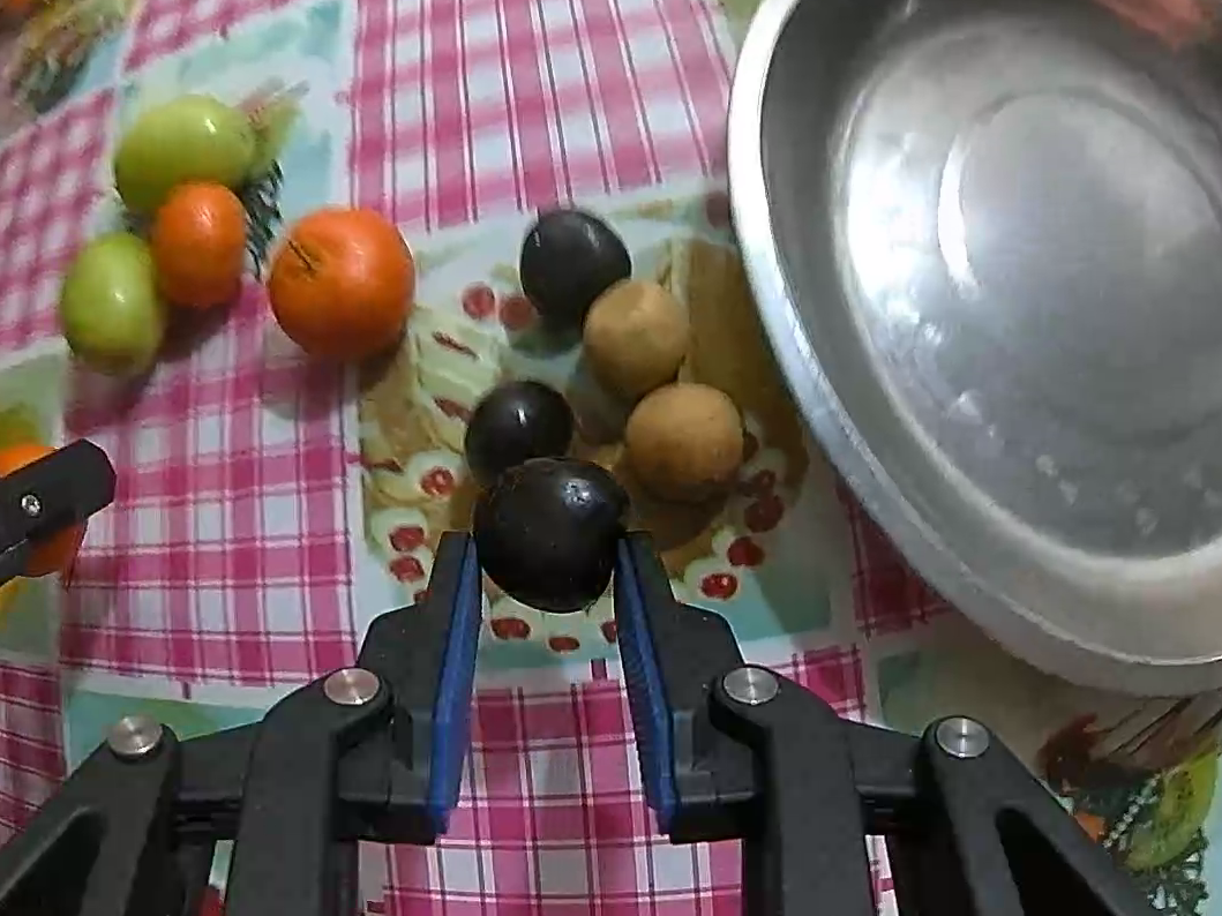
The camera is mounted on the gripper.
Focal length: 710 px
Determine the physical width of the small dark round fruit at column 552, row 518. Roughly is fine. The small dark round fruit at column 552, row 518: about 25 mm.
Is the small dark round fruit at column 552, row 518 nearer the camera than the steel bowl, or is it the reverse? The small dark round fruit, by the look of it.
